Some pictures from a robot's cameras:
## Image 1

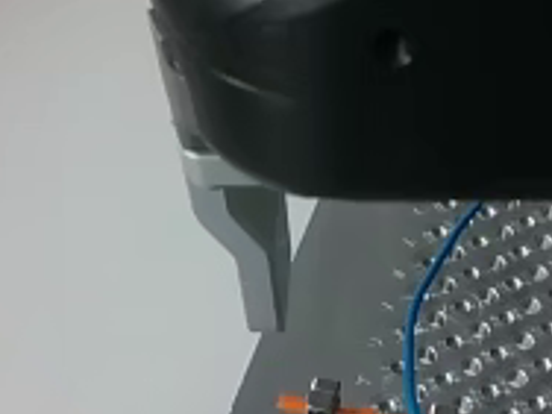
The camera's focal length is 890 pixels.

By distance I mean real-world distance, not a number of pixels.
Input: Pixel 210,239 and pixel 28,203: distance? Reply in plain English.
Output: Taking depth into account, pixel 210,239 and pixel 28,203 are 9cm apart.
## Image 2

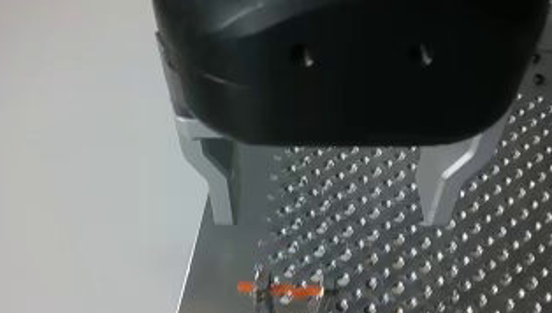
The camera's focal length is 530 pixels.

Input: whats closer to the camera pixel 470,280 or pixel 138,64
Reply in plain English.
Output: Between pixel 470,280 and pixel 138,64, the one more in the foreground is pixel 470,280.
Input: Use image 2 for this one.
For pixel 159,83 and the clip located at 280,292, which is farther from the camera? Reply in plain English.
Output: Of pixel 159,83 and the clip located at 280,292, the one sitting further away is pixel 159,83.
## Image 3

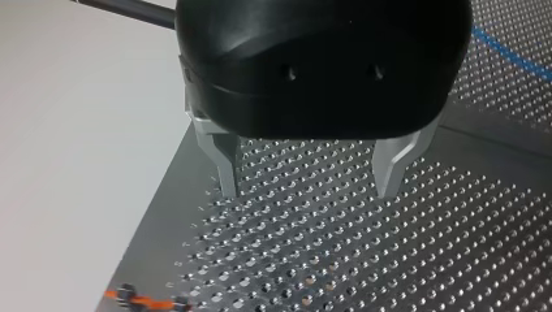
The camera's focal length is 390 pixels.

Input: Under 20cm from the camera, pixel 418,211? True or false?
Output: false
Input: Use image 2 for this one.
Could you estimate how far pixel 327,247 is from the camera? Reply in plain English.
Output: Along the camera's viewing axis, pixel 327,247 is 40cm out.
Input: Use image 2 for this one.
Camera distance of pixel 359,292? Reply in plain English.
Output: Looking through the camera, pixel 359,292 is about 38cm away.
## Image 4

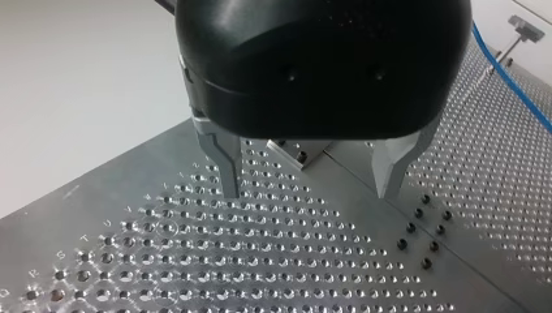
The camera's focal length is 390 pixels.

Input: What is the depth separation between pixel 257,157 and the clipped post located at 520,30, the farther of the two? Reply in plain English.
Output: The depth gap between pixel 257,157 and the farther clipped post located at 520,30 is 33cm.
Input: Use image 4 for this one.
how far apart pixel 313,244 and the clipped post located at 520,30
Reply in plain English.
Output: A string stretched from pixel 313,244 to the clipped post located at 520,30 would measure 66cm.
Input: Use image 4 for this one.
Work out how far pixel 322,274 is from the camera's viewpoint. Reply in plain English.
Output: Pixel 322,274 appears at a camera distance of 35cm.
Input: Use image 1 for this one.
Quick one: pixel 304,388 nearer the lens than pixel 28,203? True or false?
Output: true
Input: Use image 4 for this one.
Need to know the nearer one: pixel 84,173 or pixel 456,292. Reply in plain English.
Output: When pixel 84,173 and pixel 456,292 are compared by distance to the camera, the closer is pixel 84,173.
